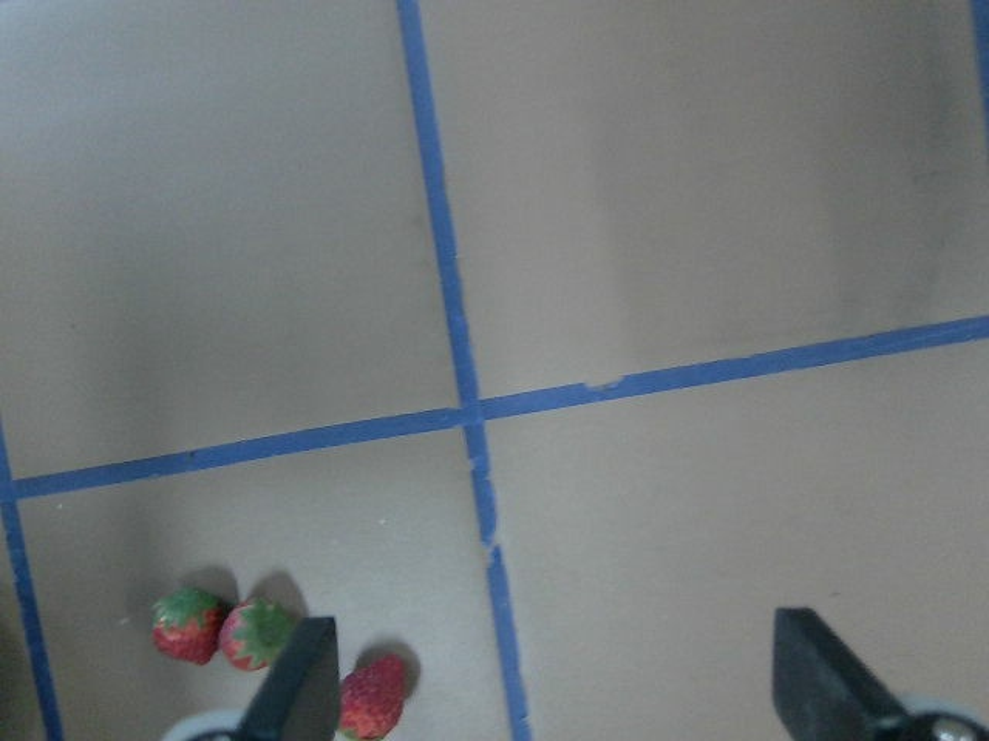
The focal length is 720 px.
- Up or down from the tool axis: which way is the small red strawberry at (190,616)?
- down
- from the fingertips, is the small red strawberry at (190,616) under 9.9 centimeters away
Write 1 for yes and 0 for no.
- 0
